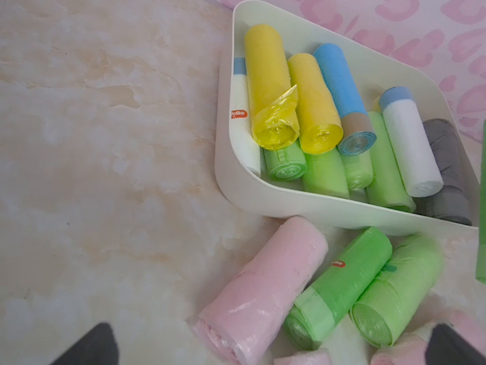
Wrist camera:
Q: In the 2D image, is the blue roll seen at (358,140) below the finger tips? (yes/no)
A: No.
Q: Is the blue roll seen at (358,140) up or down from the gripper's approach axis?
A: In the gripper frame, the vertical direction toward the blue roll seen at (358,140) is down.
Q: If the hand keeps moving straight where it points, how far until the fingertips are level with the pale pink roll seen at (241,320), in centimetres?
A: 10 centimetres along the approach axis.
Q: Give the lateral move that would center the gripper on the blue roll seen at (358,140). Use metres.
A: It comes to 0.10 metres to the right.
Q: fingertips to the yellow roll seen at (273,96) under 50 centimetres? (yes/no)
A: yes
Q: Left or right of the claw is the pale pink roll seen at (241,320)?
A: I'd say left.
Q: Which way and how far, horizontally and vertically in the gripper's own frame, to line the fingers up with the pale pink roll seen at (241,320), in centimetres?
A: You'd move 2 centimetres to the left and 13 centimetres down.
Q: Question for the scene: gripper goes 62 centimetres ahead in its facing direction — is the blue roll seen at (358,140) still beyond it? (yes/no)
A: no
